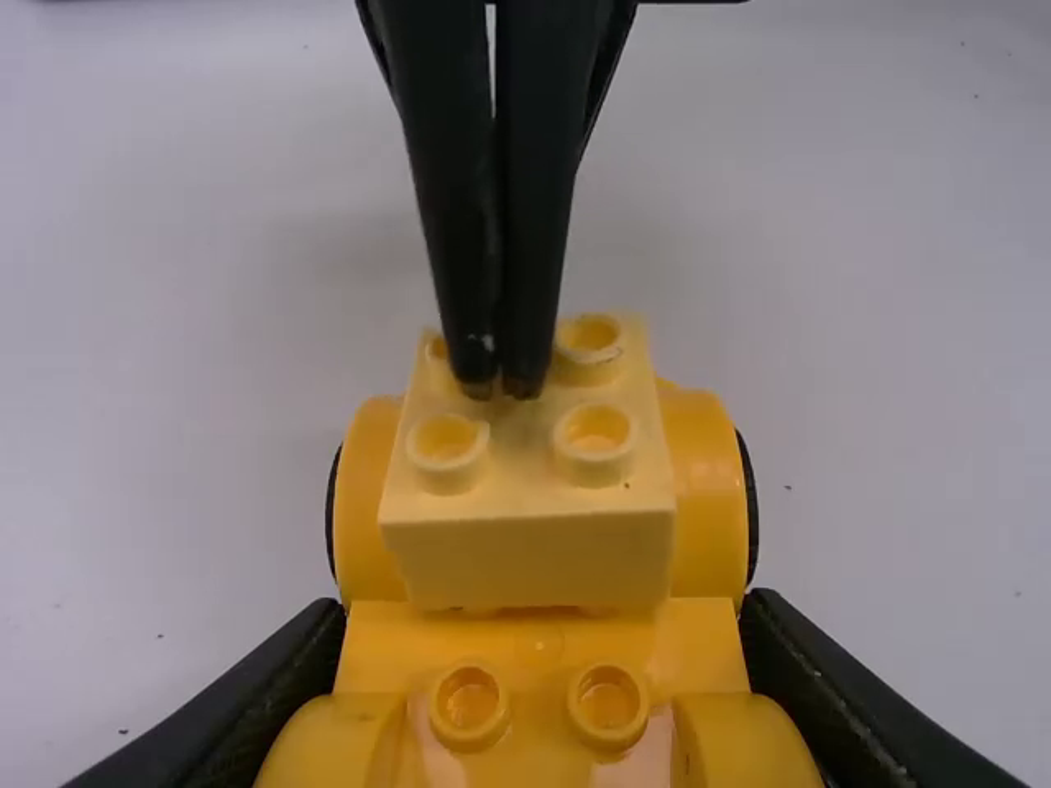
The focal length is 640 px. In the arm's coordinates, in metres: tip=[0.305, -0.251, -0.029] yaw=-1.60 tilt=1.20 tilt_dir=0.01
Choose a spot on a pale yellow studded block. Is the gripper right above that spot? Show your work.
Pale yellow studded block: at (534, 550)
Spot straight below the gripper: (542, 632)
Offset right in the image ≈ 0.002 m
Offset up in the image ≈ -0.002 m
Image right, in the arm's axes = (cos(yaw), sin(yaw)) = (cos(-1.60), sin(-1.60)) = (-0.029, -1.000)
Image up, in the arm's axes = (-sin(yaw), cos(yaw)) = (1.000, -0.029)
Move = offset right × image right + offset up × image up = 0.002 × (-0.029, -1.000) + (-0.002) × (1.000, -0.029) = (-0.002, -0.002) m
Goal = tip + move = (0.305, -0.251) + (-0.002, -0.002) = (0.303, -0.253) m
Length of the move = √((-0.002)² + (-0.002)²) = 0.003 m
Lined up (within 0.02 m)? 0.003 < 0.02, so yes
